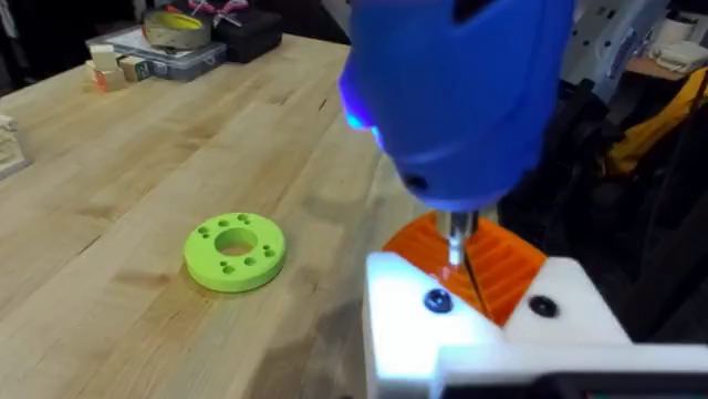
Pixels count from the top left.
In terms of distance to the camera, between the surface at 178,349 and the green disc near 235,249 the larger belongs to the green disc near 235,249.
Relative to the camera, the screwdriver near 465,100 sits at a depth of 7.7 cm.
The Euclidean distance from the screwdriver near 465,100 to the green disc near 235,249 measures 33.6 cm.
